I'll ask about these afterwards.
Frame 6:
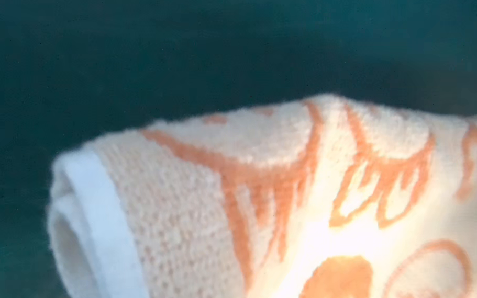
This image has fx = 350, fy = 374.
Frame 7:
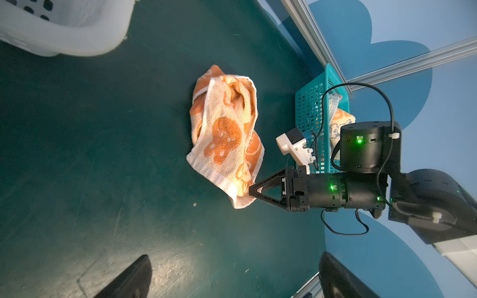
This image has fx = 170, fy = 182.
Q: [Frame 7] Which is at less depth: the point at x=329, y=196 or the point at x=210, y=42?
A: the point at x=329, y=196
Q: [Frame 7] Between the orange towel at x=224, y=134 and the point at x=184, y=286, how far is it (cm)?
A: 22cm
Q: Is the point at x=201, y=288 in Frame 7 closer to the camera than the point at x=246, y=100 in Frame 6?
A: no
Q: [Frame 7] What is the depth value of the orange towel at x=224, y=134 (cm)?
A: 26cm
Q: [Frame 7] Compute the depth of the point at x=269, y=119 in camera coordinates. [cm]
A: 41cm
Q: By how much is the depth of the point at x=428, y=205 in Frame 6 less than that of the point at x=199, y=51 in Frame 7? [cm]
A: 13cm
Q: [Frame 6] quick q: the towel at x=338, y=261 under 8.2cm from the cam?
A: no
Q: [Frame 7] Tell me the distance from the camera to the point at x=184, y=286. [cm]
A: 24cm
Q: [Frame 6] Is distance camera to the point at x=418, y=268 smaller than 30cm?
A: yes
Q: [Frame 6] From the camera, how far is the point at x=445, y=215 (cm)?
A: 15cm
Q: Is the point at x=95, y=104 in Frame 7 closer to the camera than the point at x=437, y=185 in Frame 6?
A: no
